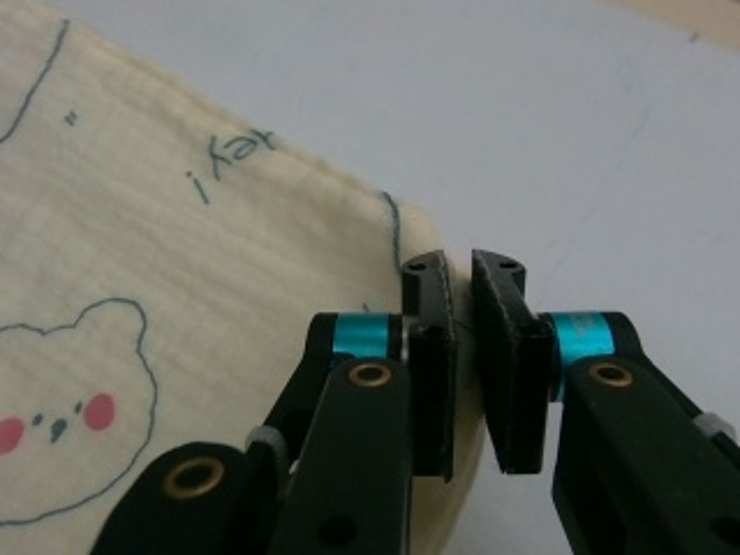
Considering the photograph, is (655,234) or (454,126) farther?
(454,126)

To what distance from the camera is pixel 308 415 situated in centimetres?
7.1

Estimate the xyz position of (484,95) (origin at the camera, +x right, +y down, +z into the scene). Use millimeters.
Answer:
(40, -63, 171)

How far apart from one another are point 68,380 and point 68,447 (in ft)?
0.051

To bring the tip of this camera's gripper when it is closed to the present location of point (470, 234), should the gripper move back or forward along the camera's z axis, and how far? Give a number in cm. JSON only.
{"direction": "forward", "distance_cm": 3.3}

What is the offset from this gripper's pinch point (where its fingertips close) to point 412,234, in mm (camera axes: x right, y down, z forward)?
(-7, -19, 10)

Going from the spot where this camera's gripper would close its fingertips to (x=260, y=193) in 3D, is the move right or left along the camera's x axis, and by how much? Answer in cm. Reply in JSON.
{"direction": "left", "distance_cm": 4.7}

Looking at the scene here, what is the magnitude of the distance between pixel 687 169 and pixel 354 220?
0.361 feet

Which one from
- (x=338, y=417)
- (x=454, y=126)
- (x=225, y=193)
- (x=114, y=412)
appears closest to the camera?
(x=338, y=417)

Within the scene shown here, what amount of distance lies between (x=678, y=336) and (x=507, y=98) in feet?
0.312

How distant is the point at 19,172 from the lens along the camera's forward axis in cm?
15.5

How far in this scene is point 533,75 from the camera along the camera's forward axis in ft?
0.574

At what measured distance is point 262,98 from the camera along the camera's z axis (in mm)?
174

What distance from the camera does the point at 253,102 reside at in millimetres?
173

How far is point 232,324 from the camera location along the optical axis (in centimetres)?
11.8

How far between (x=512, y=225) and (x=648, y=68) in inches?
3.58

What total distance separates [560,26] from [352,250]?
13.5 centimetres

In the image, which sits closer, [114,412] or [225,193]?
[114,412]

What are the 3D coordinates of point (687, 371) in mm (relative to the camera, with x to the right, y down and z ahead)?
(81, 24, 122)

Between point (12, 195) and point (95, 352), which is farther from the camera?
point (12, 195)

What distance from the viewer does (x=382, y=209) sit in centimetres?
12.6

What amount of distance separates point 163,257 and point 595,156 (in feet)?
0.433

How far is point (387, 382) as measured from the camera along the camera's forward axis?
0.222ft

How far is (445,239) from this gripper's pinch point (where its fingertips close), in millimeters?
38

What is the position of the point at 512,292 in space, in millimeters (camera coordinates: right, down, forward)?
(25, 3, 87)

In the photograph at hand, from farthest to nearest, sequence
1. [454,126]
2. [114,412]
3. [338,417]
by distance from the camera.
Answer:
[454,126]
[114,412]
[338,417]

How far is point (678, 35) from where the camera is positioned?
18.3 centimetres
